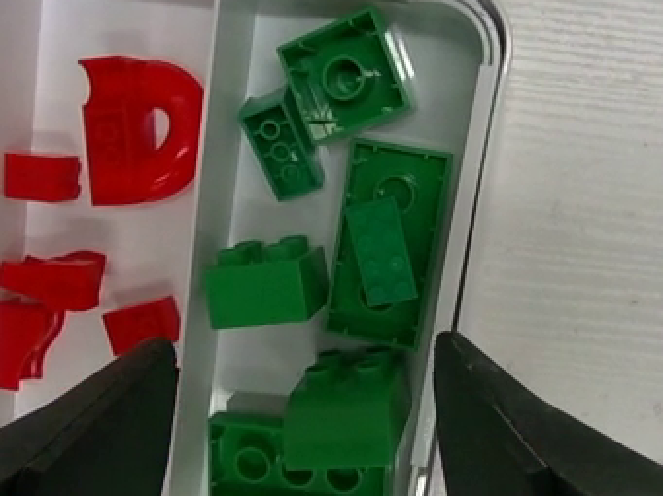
Is the gripper's aim off the small green square brick @ (372, 222) by no more than 3 centimetres?
A: Yes B: No
Answer: B
If we only count the gripper's forward direction, how far is the small green square brick @ (372, 222) from the fingertips?
A: 5 centimetres B: 7 centimetres
Answer: B
Is the gripper currently to the right of the green lego @ (347, 70), so that it must move left?
A: Yes B: No
Answer: B
Give the along-axis distance from the fingertip plane to the green lego @ (347, 70).
A: 11 centimetres B: 7 centimetres
Answer: A
